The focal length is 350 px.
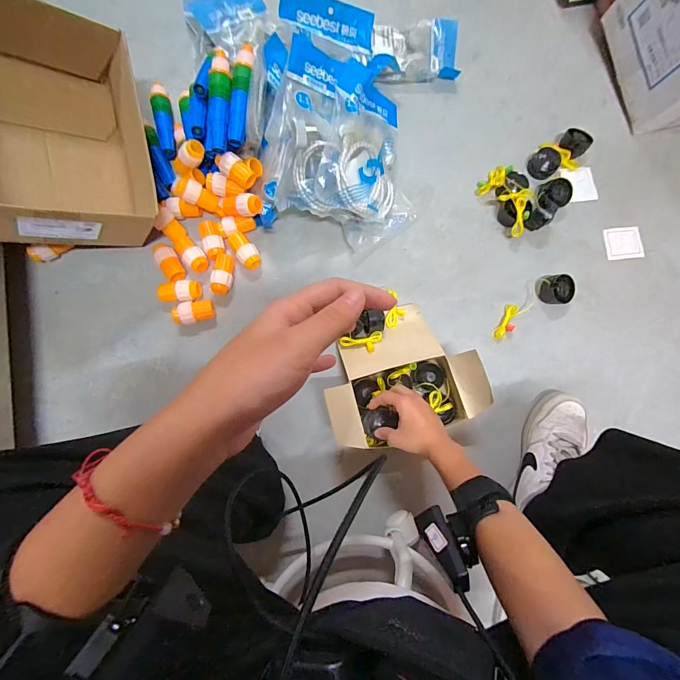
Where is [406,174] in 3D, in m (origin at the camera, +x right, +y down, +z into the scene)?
(0.125, -0.311, 0.665)

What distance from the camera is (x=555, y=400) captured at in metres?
0.575

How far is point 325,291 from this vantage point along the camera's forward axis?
203 millimetres

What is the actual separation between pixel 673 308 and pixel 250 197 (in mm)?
765

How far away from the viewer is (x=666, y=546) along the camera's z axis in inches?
12.02

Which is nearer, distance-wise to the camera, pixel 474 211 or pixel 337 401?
pixel 337 401

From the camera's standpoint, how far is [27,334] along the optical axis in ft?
1.898

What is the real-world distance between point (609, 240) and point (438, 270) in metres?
0.322

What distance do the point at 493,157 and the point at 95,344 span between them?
787 mm

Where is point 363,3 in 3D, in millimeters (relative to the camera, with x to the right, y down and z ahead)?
(49, -697, 734)

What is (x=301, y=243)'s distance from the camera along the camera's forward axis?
0.628 meters

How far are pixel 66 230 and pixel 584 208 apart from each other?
0.854m

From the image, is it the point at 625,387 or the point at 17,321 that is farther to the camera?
the point at 625,387

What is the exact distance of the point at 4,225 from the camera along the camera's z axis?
17.83 inches

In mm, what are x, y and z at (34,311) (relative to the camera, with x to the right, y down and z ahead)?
(-510, -48, 591)

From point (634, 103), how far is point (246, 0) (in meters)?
0.742

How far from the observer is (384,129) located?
1.968 feet

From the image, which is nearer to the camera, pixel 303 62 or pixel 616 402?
pixel 303 62

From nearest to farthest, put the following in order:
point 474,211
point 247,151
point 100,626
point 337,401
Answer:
point 100,626, point 337,401, point 247,151, point 474,211

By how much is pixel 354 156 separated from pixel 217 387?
52.1 centimetres

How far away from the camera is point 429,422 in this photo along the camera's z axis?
0.453 meters

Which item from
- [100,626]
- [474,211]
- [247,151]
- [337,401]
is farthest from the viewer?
[474,211]

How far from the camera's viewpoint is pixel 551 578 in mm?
259
